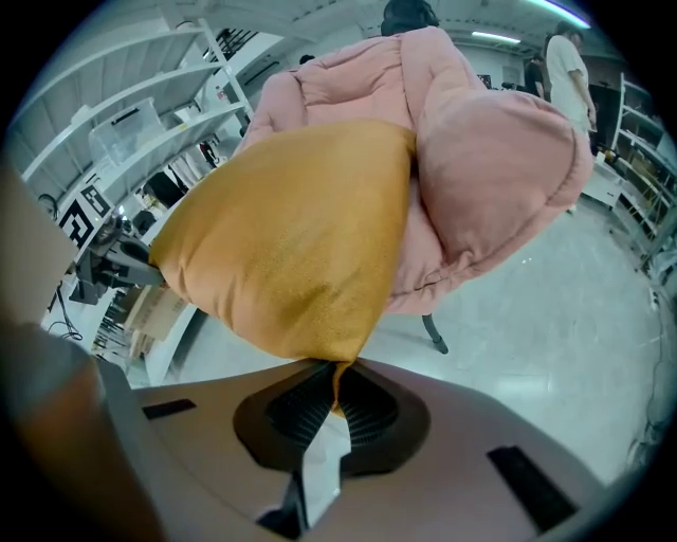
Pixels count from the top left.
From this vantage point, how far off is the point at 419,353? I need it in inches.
Roughly 19.6 inches.

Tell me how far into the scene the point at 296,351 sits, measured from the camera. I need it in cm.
Its depth is about 10.4 centimeters.

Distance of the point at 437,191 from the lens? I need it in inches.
Looks like 5.5 inches.

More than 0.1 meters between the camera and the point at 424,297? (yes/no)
yes

